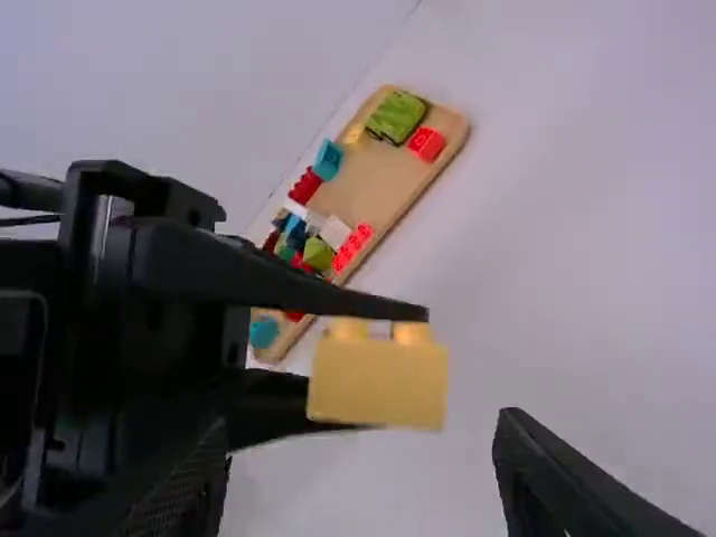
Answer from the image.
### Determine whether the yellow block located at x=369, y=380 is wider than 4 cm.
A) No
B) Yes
A) No

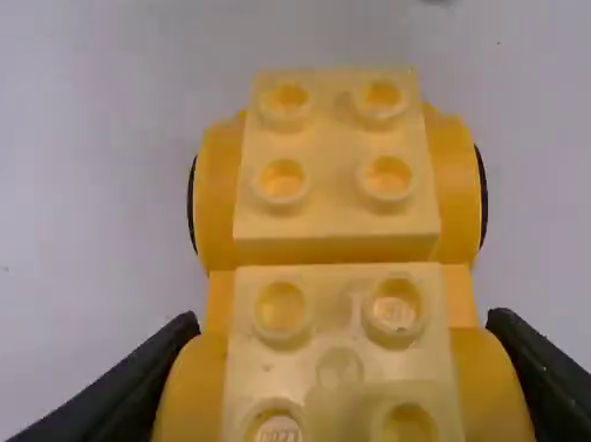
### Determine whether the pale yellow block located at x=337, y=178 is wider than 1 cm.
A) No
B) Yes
B) Yes

